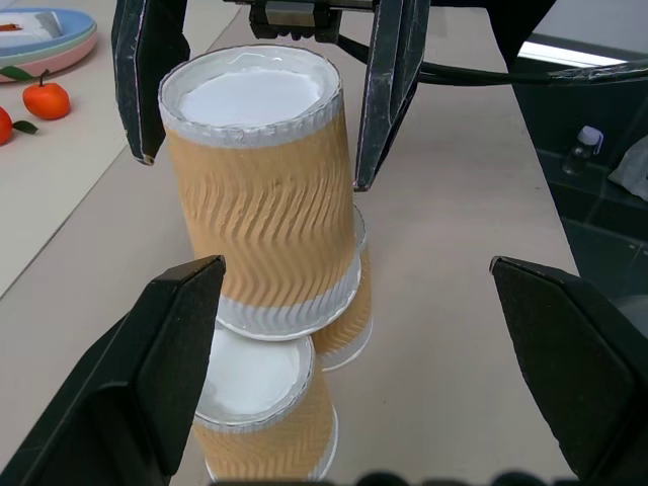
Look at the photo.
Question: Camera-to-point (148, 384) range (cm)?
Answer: 6.1 cm

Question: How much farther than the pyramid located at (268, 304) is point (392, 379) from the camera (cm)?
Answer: 7.9 cm

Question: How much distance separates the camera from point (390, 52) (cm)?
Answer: 11.2 cm

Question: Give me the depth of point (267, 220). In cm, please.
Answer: 11.9 cm

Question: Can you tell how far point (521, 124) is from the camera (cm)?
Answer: 41.1 cm

